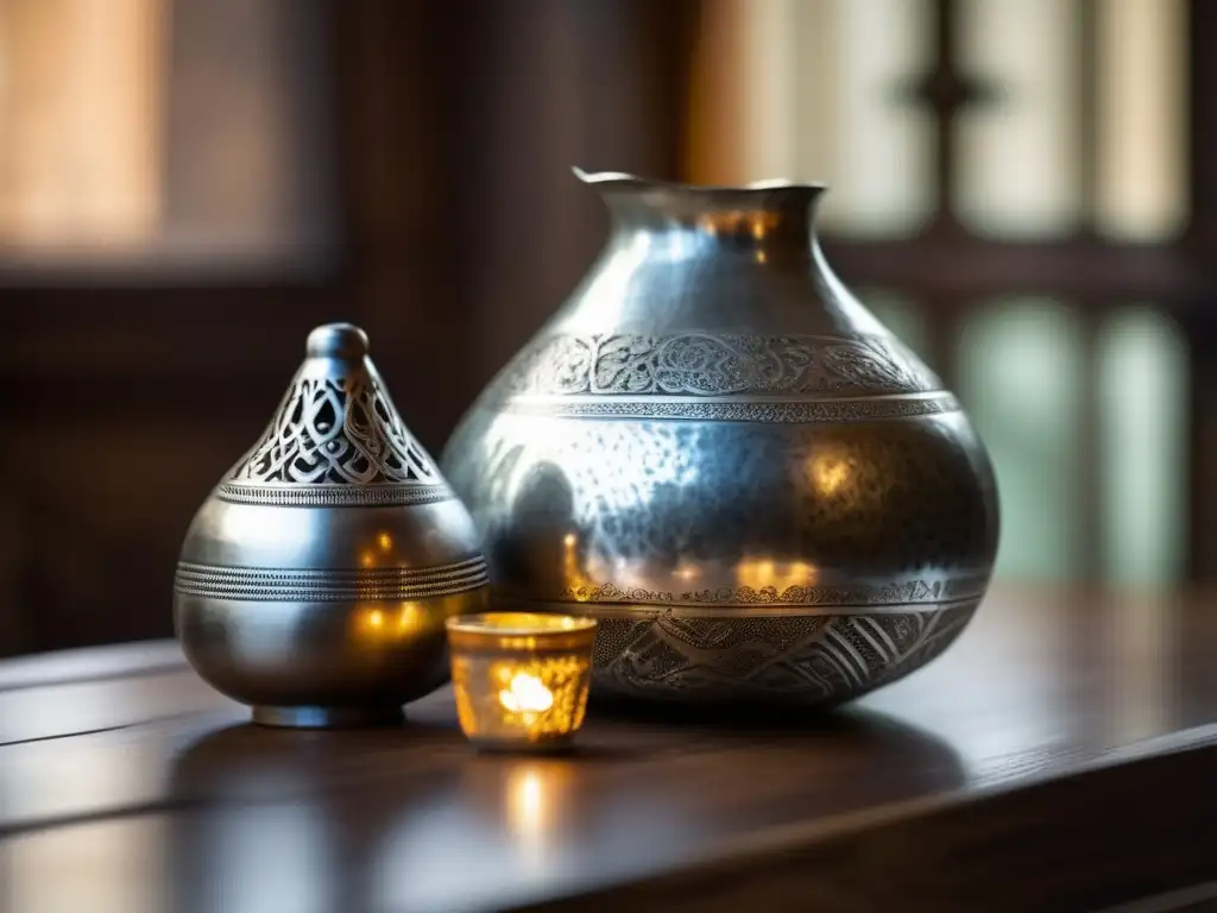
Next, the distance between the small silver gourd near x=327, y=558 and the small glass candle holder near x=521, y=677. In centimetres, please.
9 cm.
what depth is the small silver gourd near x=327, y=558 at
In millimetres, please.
1277 mm.
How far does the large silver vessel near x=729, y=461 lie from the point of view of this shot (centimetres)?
130 cm.
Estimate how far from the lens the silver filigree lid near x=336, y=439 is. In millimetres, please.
1307 mm.
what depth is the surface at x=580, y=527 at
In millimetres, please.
1309 mm.
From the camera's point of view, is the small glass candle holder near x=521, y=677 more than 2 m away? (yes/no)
No.
